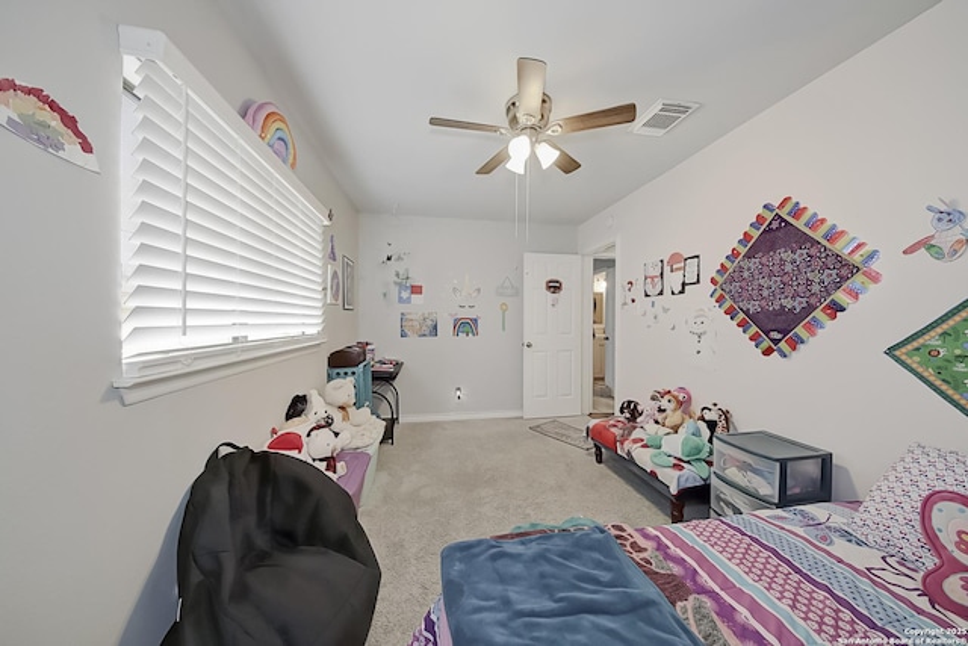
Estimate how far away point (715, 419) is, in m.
2.268
